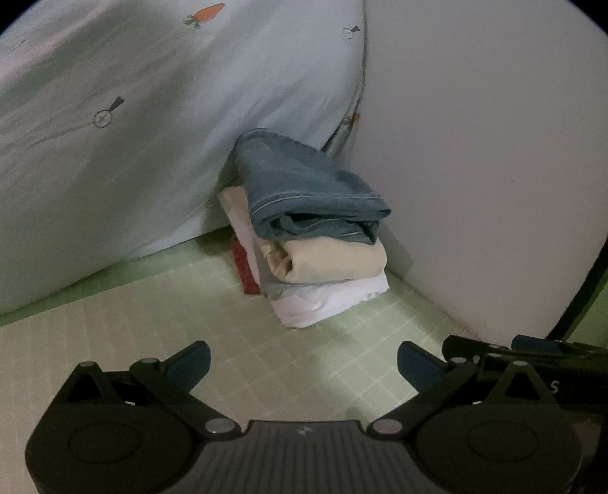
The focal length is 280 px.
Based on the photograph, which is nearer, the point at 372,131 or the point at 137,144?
the point at 137,144

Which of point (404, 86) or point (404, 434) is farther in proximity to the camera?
point (404, 86)

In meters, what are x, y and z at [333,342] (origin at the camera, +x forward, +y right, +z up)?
(0.430, 0.045, -0.094)

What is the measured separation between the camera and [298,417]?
318 millimetres

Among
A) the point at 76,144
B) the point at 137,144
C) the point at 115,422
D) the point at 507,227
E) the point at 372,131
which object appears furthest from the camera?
the point at 372,131

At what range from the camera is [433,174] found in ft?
1.520

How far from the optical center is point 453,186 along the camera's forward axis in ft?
1.453

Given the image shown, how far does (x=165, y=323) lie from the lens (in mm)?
399

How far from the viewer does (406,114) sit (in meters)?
0.456

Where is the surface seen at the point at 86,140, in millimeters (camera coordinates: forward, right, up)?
(271, -298, 191)

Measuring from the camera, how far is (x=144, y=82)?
28.6cm

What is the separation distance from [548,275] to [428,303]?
0.257 metres

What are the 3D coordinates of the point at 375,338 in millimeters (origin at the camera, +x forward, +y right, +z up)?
(448, 115, -94)

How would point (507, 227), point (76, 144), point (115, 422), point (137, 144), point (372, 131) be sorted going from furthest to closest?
point (372, 131)
point (507, 227)
point (137, 144)
point (76, 144)
point (115, 422)

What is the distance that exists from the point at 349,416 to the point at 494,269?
356mm

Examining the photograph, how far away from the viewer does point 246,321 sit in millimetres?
437

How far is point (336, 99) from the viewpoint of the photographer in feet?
1.676

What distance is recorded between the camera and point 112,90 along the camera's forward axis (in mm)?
259

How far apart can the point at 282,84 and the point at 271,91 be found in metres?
0.025

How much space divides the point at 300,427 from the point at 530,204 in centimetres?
49.2

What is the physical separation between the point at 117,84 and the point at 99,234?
241 mm

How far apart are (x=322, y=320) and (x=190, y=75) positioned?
17.73 inches
